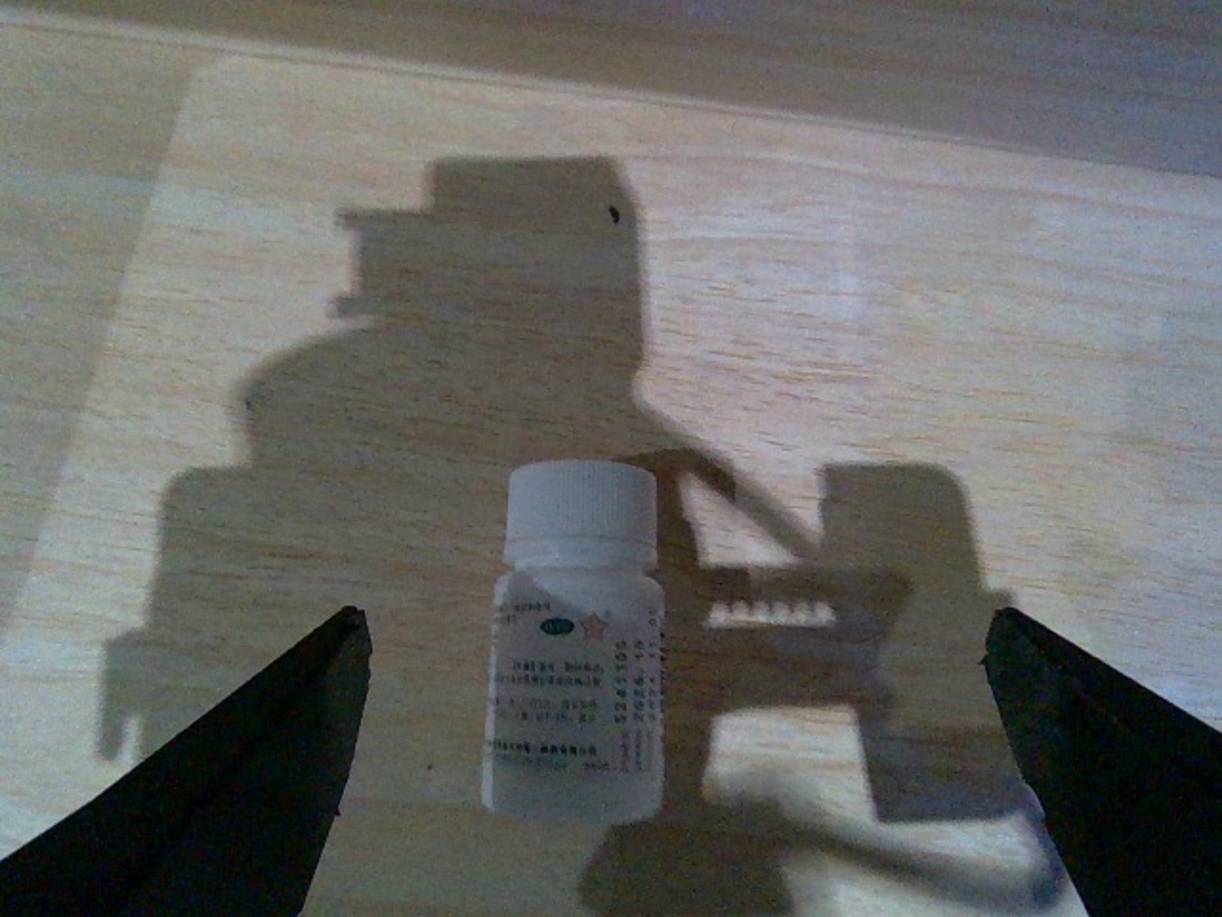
Measure the width of the medicine bottle from the image. Answer: 1.1 inches.
How far away from the viewer does the medicine bottle sit? Answer: 4.6 inches.
what length is the medicine bottle Answer: 2.2 inches.
